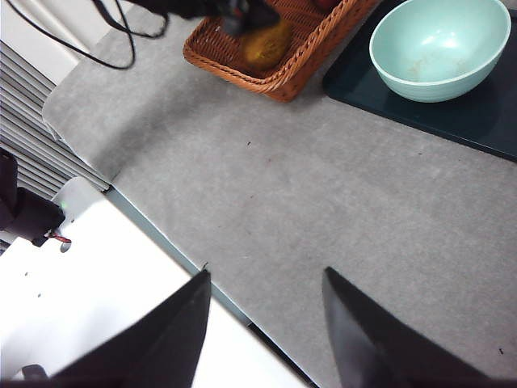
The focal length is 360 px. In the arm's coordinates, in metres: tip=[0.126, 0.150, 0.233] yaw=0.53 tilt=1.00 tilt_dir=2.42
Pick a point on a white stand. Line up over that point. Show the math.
White stand: at (98, 267)
Where the gripper would land: (382, 362)
Error right in the picture: about -0.325 m
Error up in the picture: about 0.120 m
Picture right, in the arm's axes = (cos(yaw), sin(yaw)) = (cos(0.53), sin(0.53)) = (0.863, 0.506)
Picture up, in the arm's axes = (-sin(yaw), cos(yaw)) = (-0.506, 0.863)
Move = error right * picture right + error up * picture up = -0.325 * (0.863, 0.506) + 0.120 * (-0.506, 0.863) = (-0.341, -0.061) m
New position = tip + move = (0.126, 0.150) + (-0.341, -0.061) = (-0.215, 0.089) m
Length of the move = sqrt((-0.341)^2 + (-0.061)^2) = 0.346 m
Lined up before the move (within 0.02 m)? 0.346 >= 0.02, so no
